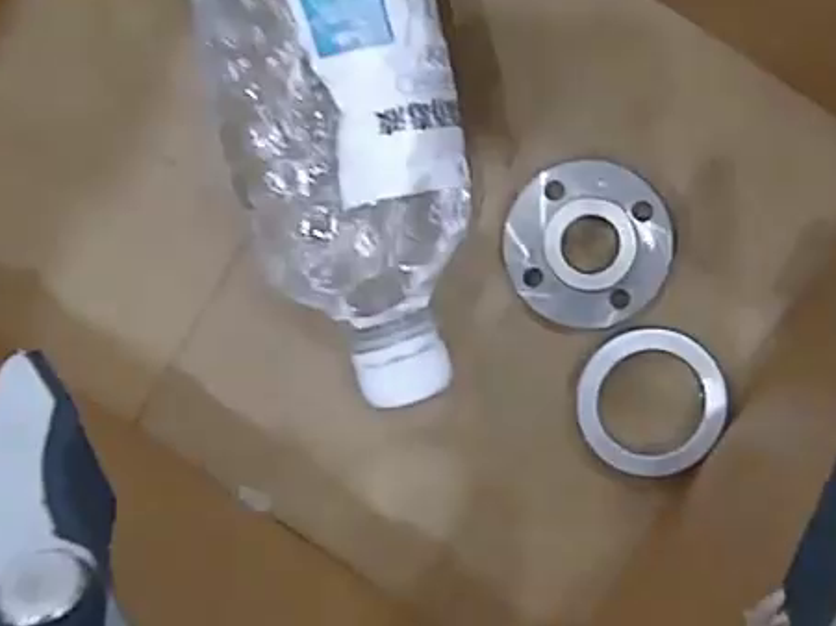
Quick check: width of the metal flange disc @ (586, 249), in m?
about 0.058m
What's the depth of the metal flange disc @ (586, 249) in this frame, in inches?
about 12.3in
